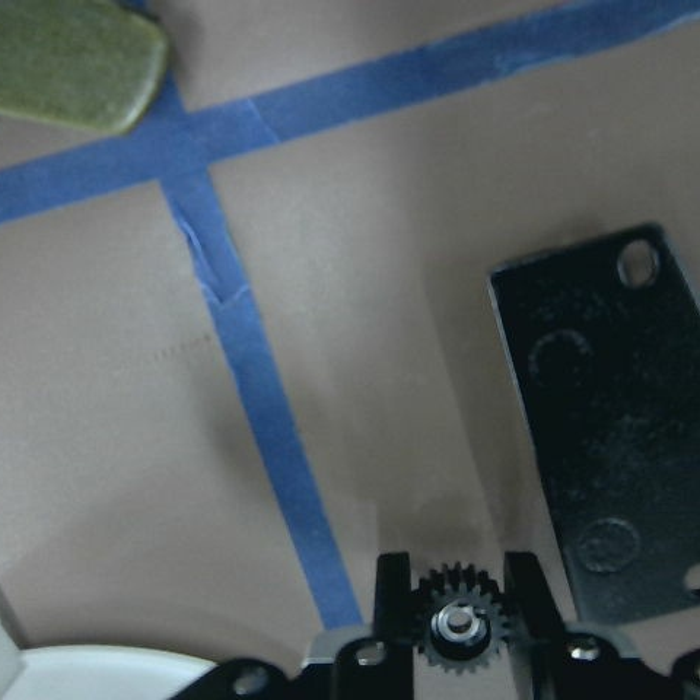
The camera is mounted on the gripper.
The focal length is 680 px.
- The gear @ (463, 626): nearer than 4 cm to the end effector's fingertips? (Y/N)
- Y
